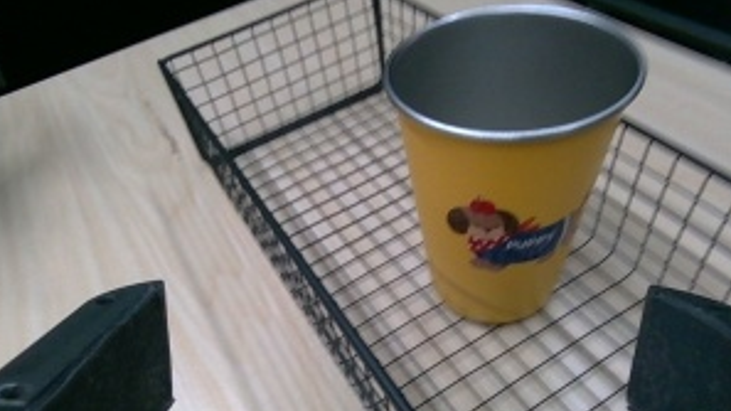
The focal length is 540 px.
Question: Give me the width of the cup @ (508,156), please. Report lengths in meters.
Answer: About 0.072 meters.

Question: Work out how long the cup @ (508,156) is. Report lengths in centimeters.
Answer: About 11.0 centimeters.

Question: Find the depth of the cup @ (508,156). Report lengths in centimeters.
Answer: About 16.1 centimeters.

